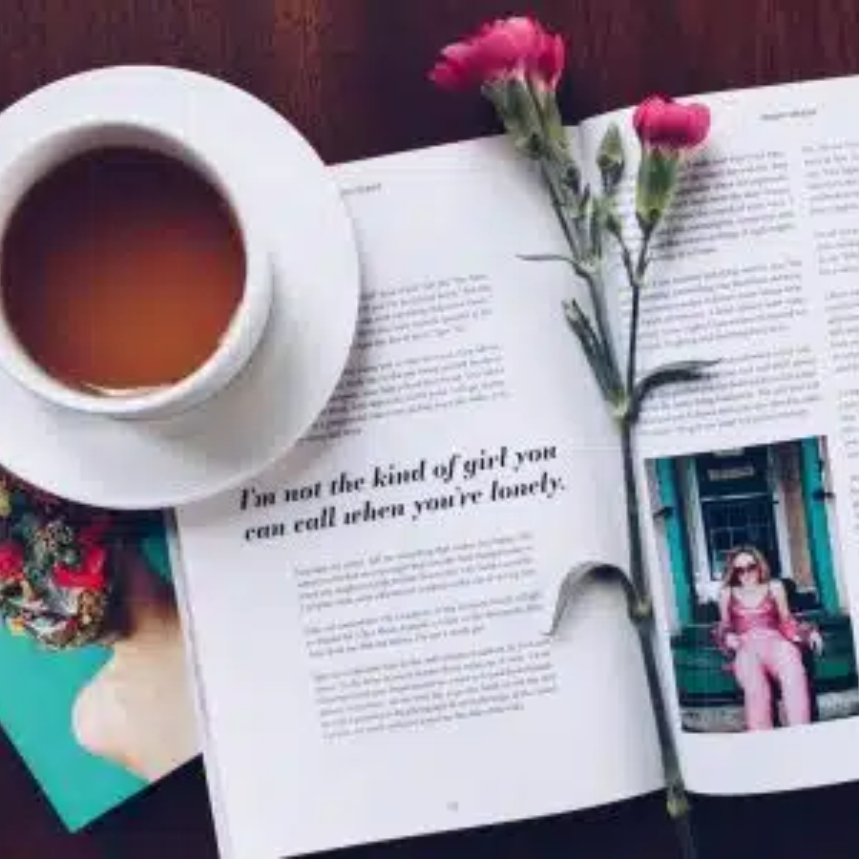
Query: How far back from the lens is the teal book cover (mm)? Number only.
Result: 867
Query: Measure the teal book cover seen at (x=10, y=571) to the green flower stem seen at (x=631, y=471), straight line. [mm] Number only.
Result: 219
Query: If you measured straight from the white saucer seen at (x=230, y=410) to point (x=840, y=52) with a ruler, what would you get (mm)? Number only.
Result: 245
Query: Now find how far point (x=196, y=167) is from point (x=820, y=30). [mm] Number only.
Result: 224
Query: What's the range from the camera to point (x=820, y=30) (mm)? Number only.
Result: 861
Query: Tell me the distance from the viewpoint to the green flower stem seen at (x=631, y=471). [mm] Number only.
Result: 853
